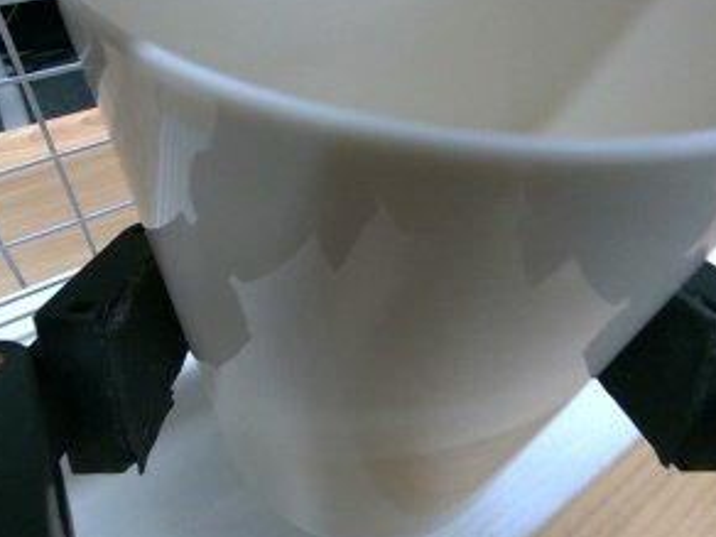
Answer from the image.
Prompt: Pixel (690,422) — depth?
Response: Depth: 7.5 centimetres.

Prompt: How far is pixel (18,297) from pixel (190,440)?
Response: My estimate is 8.7 centimetres.

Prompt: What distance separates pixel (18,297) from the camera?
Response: It's about 18.0 centimetres away.

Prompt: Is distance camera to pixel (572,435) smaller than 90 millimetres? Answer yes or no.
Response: No.

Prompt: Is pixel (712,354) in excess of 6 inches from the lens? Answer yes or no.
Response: No.

